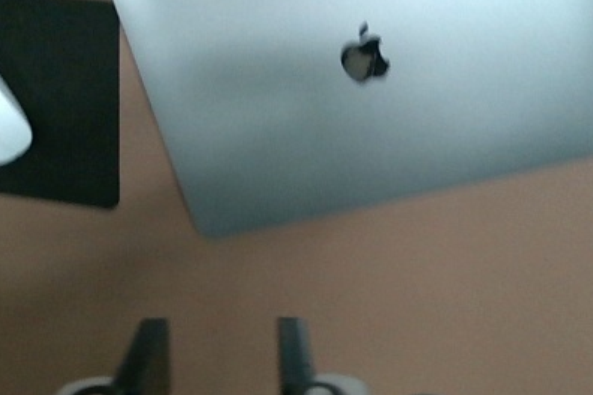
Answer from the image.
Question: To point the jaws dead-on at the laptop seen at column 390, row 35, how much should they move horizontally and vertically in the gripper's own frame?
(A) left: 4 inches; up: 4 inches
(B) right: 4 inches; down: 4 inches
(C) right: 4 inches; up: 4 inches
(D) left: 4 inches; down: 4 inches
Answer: C

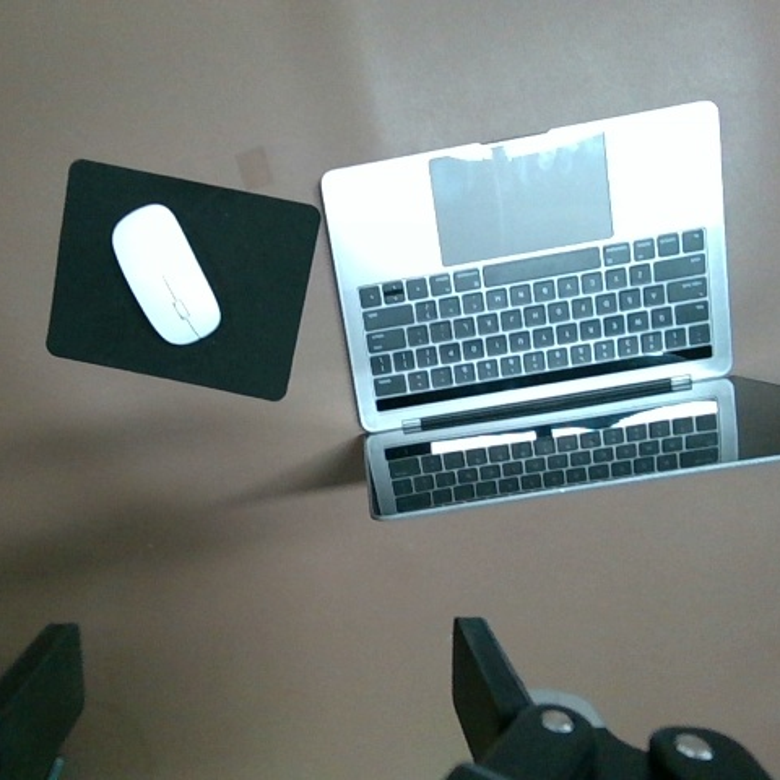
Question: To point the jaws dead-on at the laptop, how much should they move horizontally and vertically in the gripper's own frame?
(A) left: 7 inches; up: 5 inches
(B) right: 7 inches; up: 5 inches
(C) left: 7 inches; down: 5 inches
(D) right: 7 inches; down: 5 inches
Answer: B

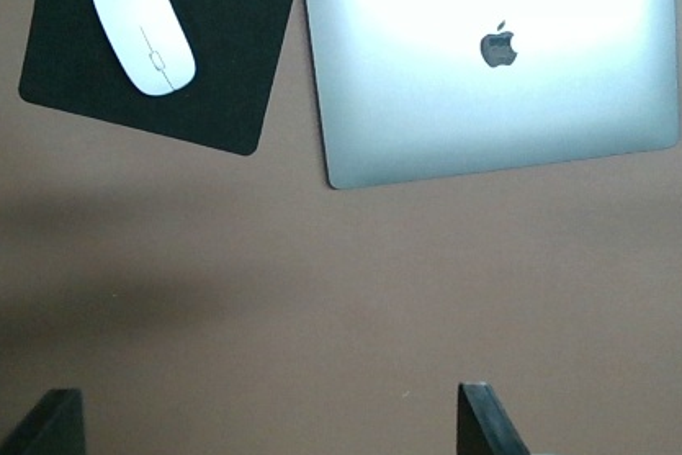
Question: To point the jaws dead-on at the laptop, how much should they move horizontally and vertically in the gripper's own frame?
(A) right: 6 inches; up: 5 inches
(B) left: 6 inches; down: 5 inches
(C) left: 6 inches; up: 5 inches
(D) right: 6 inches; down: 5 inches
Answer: A

